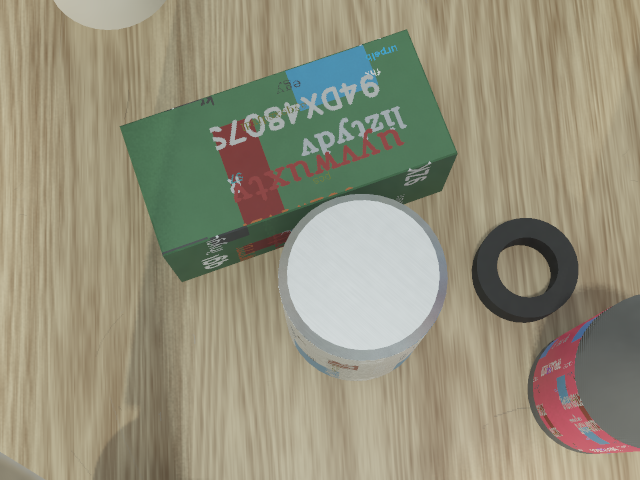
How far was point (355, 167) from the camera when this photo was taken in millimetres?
497

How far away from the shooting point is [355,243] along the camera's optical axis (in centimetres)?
44.7

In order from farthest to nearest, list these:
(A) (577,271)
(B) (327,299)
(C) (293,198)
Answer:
(A) (577,271) → (C) (293,198) → (B) (327,299)

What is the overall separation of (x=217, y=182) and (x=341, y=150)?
0.203ft

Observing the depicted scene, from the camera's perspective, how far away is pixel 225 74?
0.582 meters

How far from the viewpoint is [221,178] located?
0.496 meters

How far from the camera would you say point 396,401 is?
54.1 cm

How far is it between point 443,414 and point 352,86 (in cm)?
17.7

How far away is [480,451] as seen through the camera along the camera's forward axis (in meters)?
0.535

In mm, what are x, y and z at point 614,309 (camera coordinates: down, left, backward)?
(29, -123, -428)

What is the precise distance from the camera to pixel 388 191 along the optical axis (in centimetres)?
52.3

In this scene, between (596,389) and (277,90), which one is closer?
(596,389)

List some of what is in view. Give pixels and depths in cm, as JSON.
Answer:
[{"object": "box", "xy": [288, 152], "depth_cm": 49.9}]

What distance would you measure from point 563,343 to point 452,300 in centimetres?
8.4

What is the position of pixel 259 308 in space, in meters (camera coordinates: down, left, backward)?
(0.037, 0.032, -0.552)

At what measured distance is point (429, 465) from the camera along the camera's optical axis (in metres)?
0.534

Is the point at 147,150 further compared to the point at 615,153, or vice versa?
the point at 615,153

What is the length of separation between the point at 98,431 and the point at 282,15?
0.830ft
